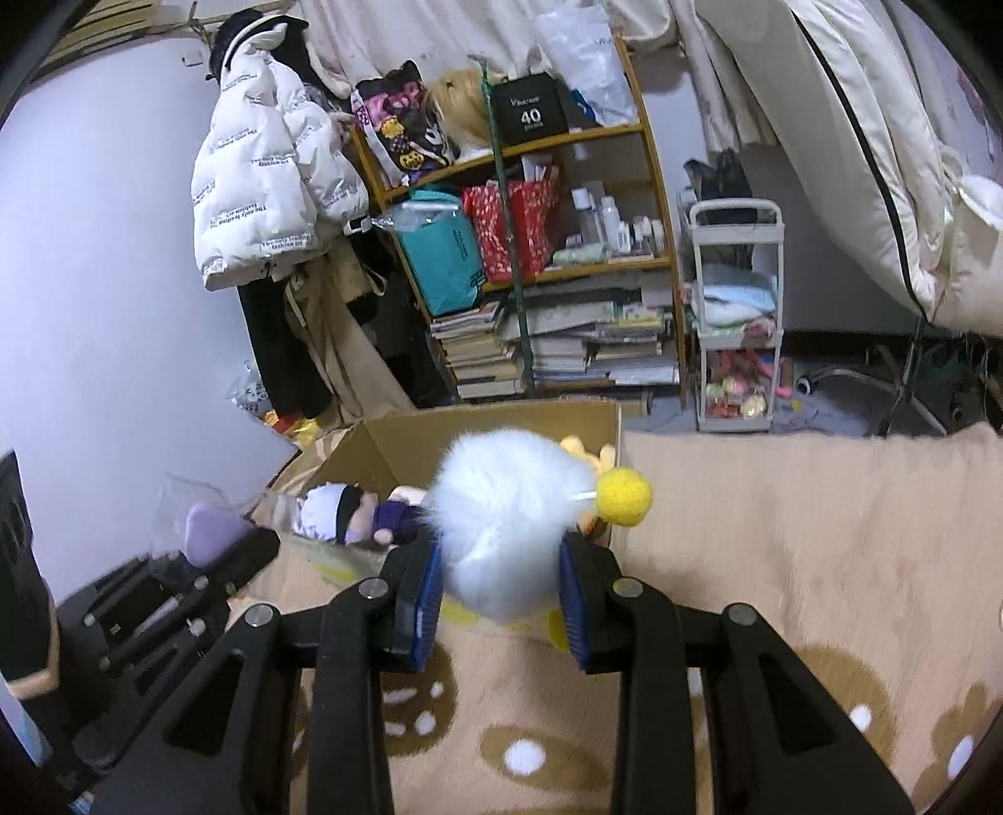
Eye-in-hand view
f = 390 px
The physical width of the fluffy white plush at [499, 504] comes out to 0.041 meters.
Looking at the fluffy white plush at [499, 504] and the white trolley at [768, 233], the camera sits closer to the fluffy white plush.
